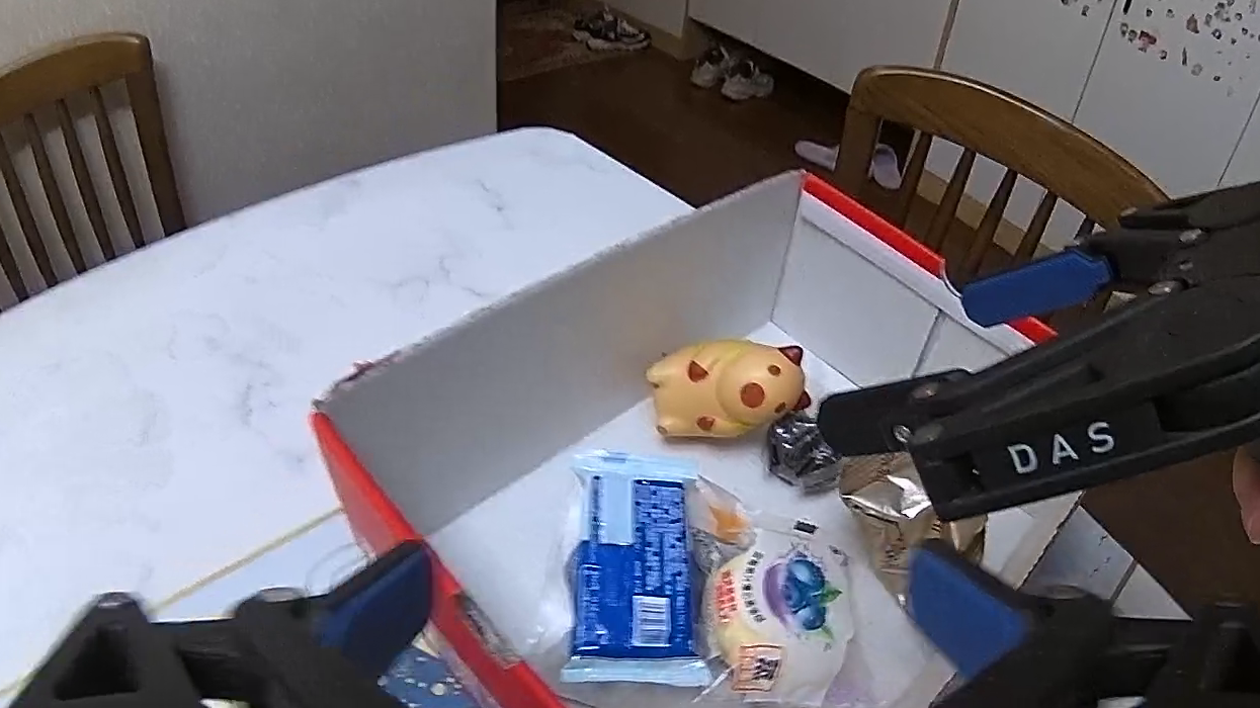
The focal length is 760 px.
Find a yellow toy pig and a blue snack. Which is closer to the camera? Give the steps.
Yellow toy pig: at (711, 388), depth: about 36.0 cm
Blue snack: at (633, 580), depth: about 26.2 cm
Comparison: 26.2 < 36.0
Closer to the camera: blue snack
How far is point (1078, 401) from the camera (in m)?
0.126
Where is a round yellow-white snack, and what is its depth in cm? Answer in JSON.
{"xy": [779, 617], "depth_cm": 26.1}
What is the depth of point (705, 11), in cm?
240.9
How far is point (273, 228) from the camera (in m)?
0.485
